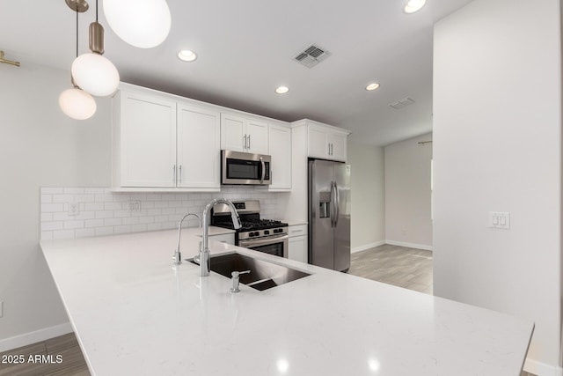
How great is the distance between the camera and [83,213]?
8.79ft

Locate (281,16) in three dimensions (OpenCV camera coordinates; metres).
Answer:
(0.00, -1.35, 2.19)

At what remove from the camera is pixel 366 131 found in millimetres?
5469

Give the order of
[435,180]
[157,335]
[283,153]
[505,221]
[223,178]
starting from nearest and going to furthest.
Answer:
[157,335], [505,221], [435,180], [223,178], [283,153]

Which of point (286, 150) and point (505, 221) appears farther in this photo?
point (286, 150)

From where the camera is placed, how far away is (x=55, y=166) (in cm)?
257

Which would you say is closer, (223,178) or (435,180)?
(435,180)

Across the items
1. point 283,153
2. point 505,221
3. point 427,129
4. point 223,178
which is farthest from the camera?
point 427,129

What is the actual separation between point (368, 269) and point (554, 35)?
3830mm

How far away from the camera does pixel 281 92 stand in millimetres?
3529

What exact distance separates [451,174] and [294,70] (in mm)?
1866

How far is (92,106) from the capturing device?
150 centimetres

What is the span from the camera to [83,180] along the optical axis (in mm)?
2693

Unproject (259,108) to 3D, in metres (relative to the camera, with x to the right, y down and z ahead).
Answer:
(-0.32, -1.13, 3.98)

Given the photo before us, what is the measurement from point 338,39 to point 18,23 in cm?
247

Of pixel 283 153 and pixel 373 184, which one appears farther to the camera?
pixel 373 184

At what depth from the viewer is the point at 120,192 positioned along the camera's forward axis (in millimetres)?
2852

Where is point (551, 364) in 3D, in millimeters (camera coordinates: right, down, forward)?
(1808, 1180, 1862)

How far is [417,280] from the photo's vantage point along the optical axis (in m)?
4.27

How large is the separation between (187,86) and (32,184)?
1736 mm

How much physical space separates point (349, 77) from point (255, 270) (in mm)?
2541

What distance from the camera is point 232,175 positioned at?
133 inches

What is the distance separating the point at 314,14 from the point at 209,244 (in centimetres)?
202
